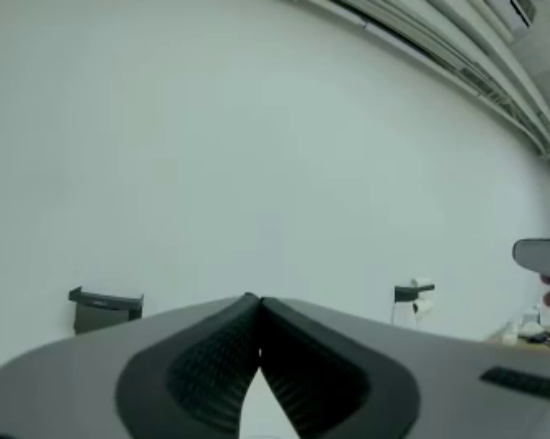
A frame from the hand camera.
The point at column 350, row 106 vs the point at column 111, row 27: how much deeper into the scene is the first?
16.1 in farther.
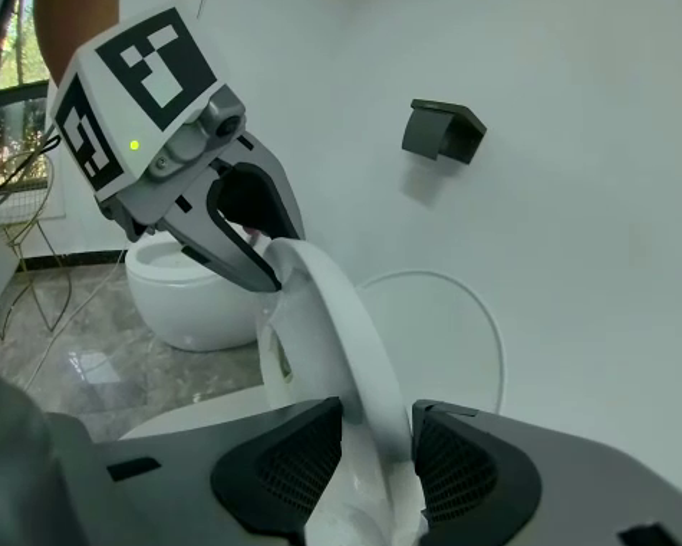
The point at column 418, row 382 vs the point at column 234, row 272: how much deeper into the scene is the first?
3.6 in farther.
